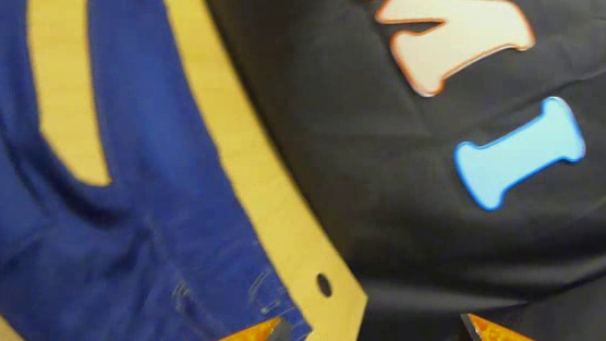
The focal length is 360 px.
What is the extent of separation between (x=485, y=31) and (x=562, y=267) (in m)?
0.68

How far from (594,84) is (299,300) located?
0.76 metres

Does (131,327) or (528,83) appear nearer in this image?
(131,327)

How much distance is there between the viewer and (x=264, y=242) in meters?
0.58

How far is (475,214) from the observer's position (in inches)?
26.17

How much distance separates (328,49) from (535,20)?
0.41 metres

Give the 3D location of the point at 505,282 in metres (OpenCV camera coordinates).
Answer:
(0.483, 0.324, 0.714)

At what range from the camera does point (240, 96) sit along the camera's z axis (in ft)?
2.35

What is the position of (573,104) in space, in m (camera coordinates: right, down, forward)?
(0.537, -0.156, 0.536)

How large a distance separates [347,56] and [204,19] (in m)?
0.34

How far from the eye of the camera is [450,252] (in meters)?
0.72

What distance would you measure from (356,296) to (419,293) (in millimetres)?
162

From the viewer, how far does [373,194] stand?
712mm

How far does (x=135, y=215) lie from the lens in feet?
1.25

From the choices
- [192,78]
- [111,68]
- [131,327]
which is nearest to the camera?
[131,327]

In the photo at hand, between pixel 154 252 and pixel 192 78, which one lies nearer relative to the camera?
pixel 154 252

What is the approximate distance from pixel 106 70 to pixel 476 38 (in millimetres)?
618

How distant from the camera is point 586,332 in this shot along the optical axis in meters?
0.54

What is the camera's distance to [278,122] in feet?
2.43

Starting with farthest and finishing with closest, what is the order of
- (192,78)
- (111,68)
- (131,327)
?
(192,78) > (111,68) > (131,327)

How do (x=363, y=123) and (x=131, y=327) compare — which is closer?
(x=131, y=327)

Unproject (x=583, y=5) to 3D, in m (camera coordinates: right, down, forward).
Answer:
(0.532, -0.384, 0.451)

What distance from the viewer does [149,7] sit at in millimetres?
528
